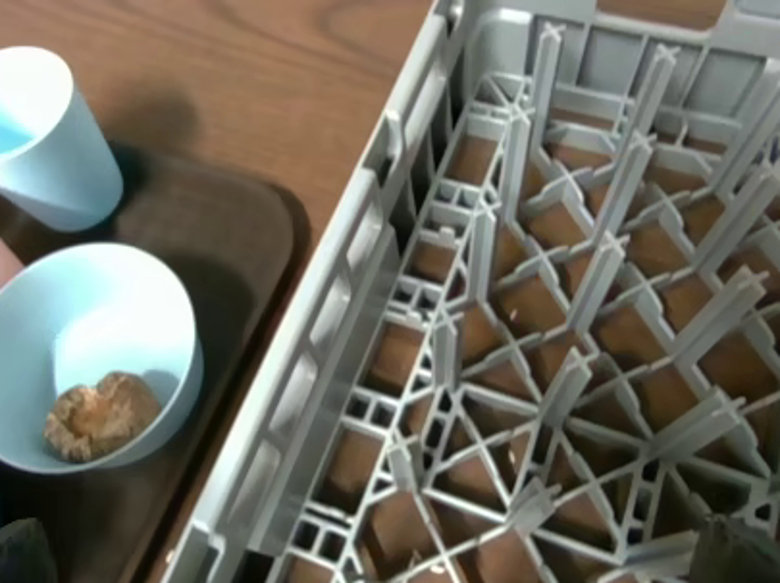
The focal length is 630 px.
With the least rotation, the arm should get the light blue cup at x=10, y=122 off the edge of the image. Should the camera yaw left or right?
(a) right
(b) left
a
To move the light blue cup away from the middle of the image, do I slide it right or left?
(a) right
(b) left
b
